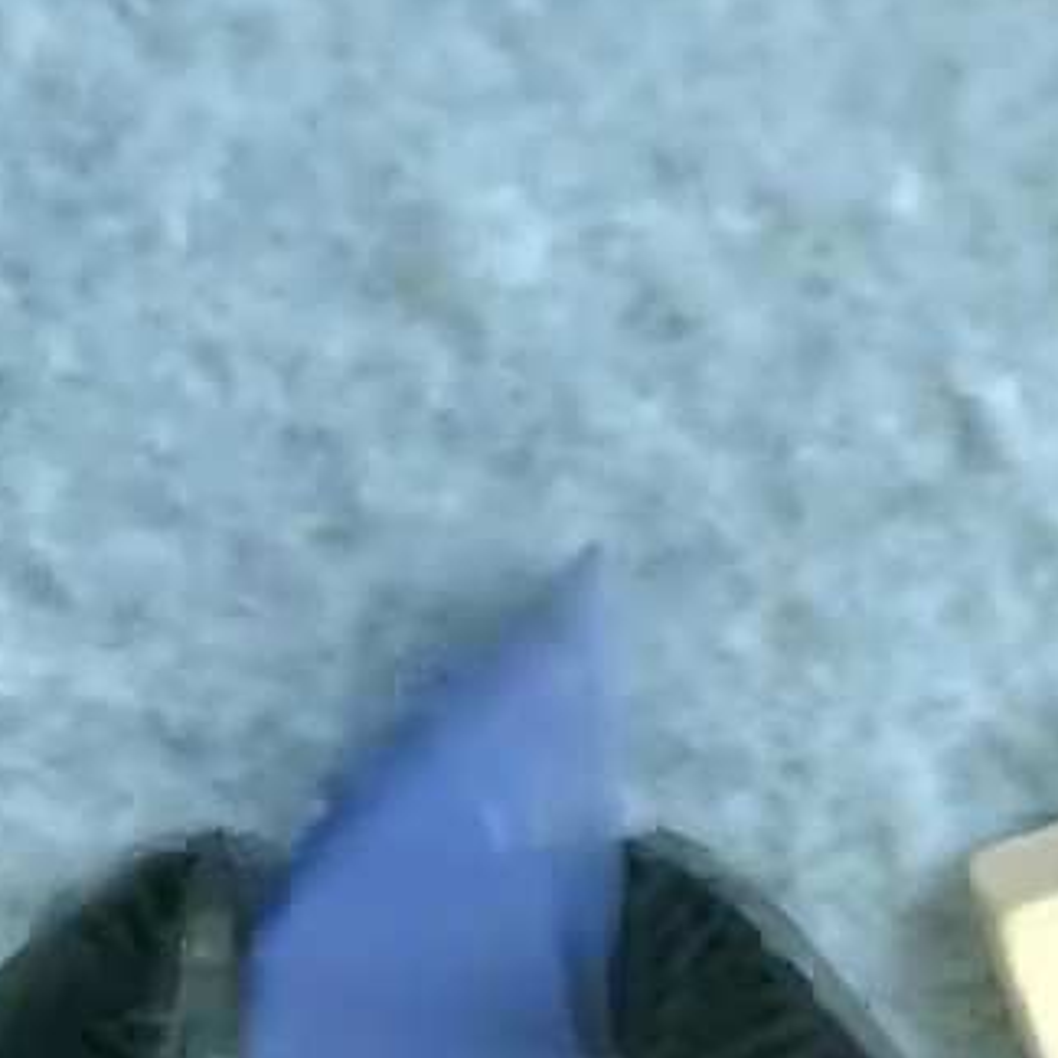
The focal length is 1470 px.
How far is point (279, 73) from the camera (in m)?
0.10
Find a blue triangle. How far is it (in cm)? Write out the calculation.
Location: (435, 948)
Edges: (265, 922), (614, 912)
Size in pixels = sqrt((614 - 265)^2 + (922 - 912)^2) = 349 px
Real size ≈ 2.6 cm
Distance = focal length * real size / size in pixels = 1470 * 2.6 / 349 = 11.0 cm
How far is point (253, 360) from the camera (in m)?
0.10
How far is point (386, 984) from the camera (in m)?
0.11
